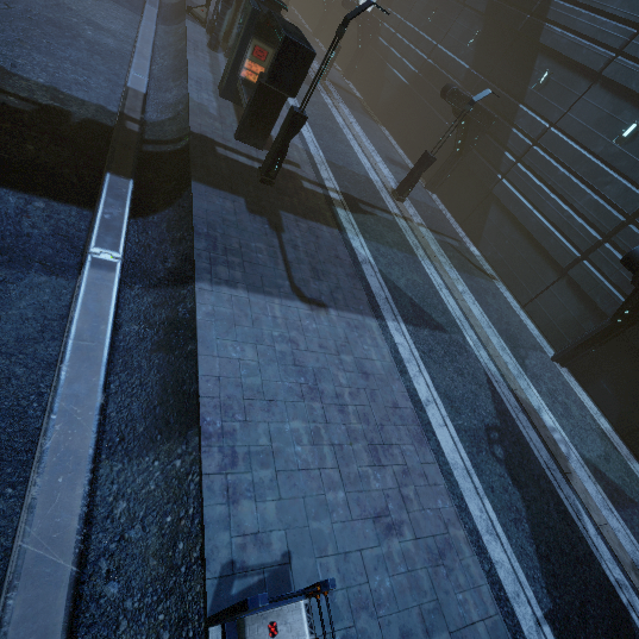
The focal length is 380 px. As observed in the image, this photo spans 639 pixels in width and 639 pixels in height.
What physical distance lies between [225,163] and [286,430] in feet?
29.1

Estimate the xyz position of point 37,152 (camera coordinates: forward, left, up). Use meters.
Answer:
(9.40, 7.25, 4.29)

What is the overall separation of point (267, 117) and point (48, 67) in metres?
7.41

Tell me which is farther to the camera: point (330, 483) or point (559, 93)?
point (559, 93)

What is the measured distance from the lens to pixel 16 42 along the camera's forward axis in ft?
39.5

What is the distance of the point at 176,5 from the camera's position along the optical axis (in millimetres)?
22817

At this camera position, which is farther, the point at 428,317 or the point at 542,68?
the point at 542,68

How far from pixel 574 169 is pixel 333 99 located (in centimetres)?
1598

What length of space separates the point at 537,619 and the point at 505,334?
9.22 m

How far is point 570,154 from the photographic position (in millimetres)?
16217

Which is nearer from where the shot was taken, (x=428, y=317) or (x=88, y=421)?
(x=88, y=421)

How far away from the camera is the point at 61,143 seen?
33.1ft

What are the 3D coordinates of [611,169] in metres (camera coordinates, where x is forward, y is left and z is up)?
(15.25, -11.71, 6.06)

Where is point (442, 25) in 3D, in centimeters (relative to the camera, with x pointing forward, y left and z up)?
(2437, -811, 1951)

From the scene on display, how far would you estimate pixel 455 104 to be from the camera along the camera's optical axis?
18.3 metres

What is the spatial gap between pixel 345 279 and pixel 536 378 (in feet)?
25.3

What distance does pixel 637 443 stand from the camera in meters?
13.4

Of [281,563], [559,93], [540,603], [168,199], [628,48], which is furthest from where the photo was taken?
[559,93]

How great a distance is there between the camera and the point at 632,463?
42.5 ft

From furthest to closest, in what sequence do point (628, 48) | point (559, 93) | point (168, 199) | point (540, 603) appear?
point (559, 93), point (628, 48), point (168, 199), point (540, 603)

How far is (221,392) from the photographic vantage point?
662 cm

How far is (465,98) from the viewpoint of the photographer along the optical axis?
1820 cm

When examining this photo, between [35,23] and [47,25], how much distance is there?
1.43ft
